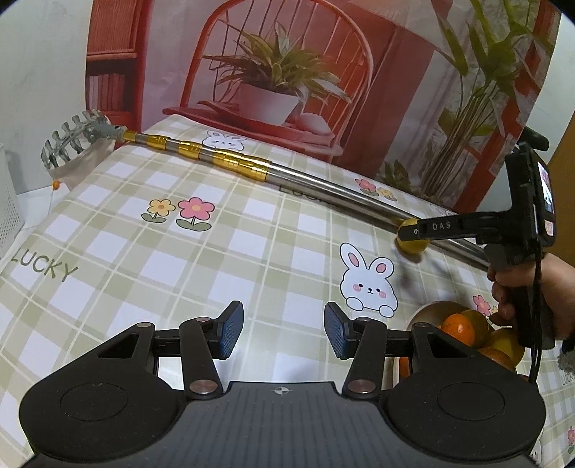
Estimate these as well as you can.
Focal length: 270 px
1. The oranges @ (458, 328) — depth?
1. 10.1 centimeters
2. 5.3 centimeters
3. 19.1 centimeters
3.
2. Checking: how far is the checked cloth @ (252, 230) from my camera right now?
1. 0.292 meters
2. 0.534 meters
1.
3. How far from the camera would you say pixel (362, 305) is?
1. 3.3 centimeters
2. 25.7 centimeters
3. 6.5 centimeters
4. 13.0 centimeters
2.
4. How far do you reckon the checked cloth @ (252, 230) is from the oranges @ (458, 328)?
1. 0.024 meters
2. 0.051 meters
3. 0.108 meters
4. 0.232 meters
4.
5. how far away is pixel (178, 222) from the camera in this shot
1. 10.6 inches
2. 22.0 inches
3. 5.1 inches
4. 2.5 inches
1.
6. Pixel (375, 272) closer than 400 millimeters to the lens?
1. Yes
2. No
1.
